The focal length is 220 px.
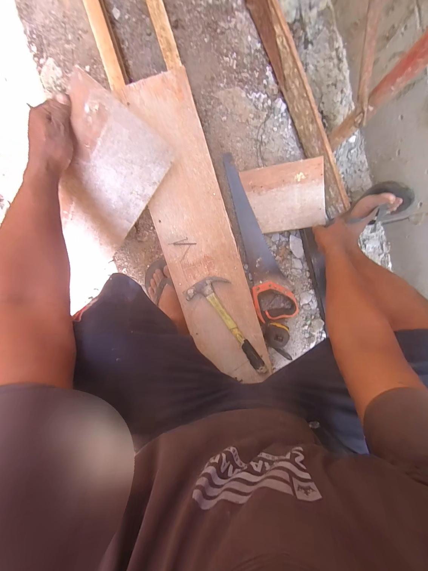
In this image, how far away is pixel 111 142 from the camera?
39.0 centimetres

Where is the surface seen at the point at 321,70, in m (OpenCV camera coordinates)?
(0.302, -0.605, 0.618)

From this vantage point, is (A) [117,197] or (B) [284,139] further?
(B) [284,139]

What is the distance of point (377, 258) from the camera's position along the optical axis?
0.68m

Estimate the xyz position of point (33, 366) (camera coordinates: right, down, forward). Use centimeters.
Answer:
(-16.3, 7.3, 19.8)

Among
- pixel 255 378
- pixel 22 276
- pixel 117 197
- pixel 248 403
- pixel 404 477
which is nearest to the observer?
pixel 404 477

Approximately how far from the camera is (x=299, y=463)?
23.3 centimetres

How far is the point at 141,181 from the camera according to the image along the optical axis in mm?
446

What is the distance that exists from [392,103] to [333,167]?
15.8cm

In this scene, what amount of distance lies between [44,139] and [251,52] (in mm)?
627

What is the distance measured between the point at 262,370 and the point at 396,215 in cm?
54.1

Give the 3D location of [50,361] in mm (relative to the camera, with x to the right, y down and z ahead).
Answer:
(-158, 74, 213)

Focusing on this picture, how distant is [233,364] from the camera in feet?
1.88

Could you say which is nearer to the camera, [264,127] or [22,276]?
[22,276]

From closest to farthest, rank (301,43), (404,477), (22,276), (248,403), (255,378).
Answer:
(404,477)
(22,276)
(248,403)
(255,378)
(301,43)

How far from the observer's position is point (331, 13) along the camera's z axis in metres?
0.57

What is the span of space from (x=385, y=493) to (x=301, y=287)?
57.5 cm

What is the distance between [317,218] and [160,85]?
50.2cm

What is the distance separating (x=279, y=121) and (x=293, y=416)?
768 mm

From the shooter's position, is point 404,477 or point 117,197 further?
point 117,197

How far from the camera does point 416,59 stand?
371 mm

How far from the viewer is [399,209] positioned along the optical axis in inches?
22.53

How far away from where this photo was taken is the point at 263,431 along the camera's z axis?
31.0 cm
